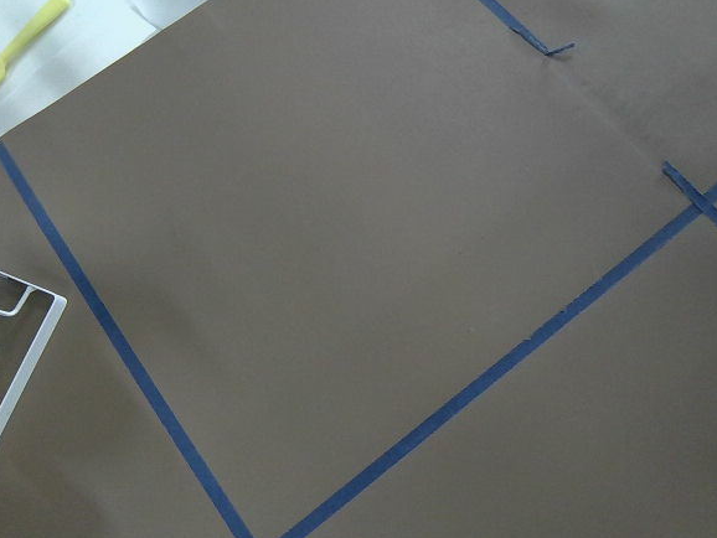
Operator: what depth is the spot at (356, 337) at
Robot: It's about 412 mm away.
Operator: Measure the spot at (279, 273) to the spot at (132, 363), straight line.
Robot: I'd say 125 mm.
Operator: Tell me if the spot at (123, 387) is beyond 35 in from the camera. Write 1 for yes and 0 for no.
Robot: 0
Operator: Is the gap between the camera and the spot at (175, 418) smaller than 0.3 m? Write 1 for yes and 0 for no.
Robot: 0
